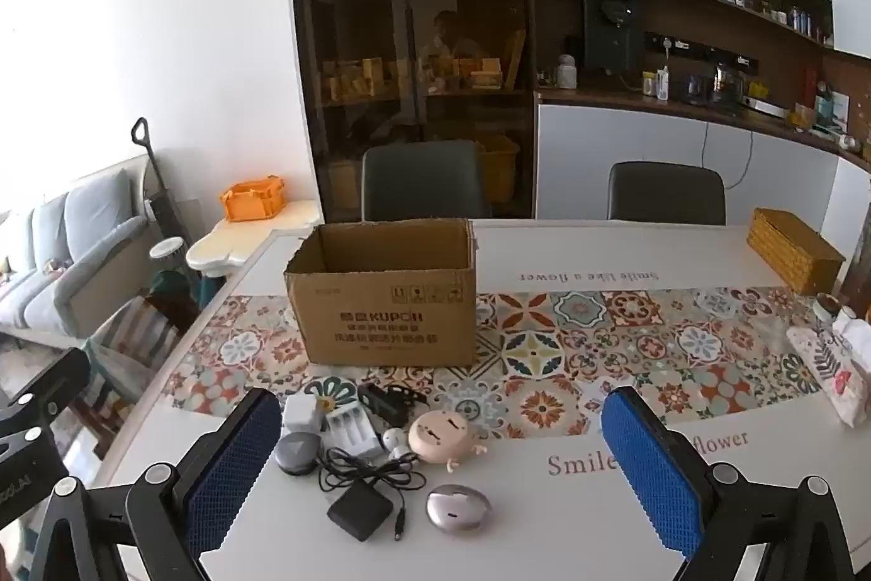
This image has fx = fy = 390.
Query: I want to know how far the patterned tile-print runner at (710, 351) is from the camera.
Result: 49.1 cm
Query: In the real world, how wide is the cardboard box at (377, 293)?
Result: 22.9 cm
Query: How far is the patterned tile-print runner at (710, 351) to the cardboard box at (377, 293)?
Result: 50.1 cm
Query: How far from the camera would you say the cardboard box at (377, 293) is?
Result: 44.8 cm
